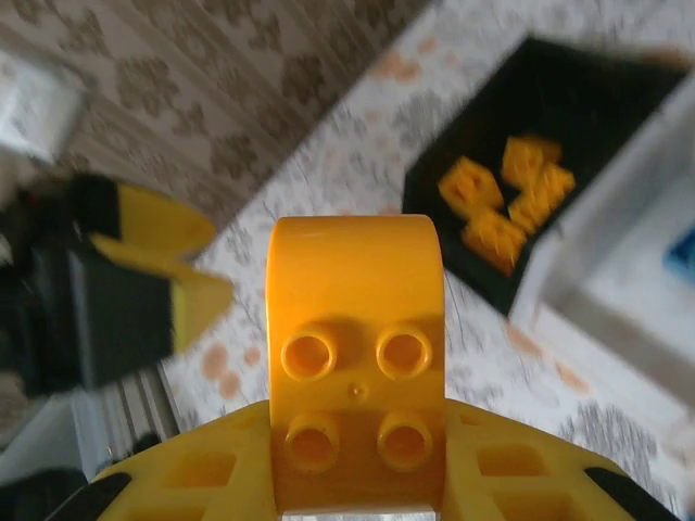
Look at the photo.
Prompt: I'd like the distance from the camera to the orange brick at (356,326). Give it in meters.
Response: I'd say 0.077 meters.

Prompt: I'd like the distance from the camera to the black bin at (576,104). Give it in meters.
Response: I'd say 0.332 meters.

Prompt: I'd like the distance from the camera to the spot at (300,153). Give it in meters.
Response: I'd say 0.533 meters.

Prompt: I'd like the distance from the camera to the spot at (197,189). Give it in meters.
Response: I'd say 0.577 meters.

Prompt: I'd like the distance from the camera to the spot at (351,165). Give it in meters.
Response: I'd say 0.476 meters.

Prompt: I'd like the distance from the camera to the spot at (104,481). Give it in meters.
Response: I'd say 0.062 meters.

